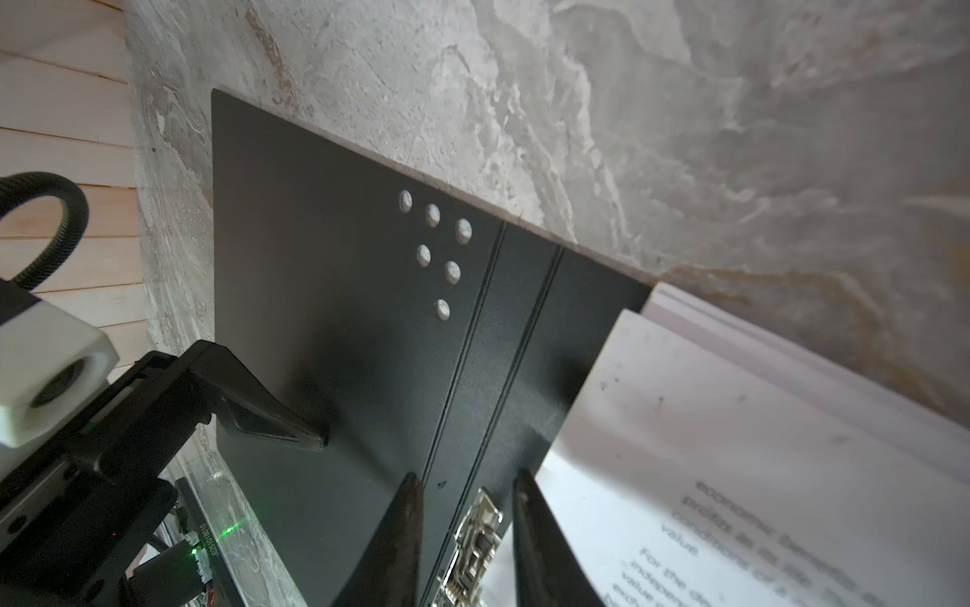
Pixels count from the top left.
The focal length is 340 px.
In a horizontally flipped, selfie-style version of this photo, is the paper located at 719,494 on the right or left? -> Left
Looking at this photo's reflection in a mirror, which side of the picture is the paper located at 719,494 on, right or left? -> Left
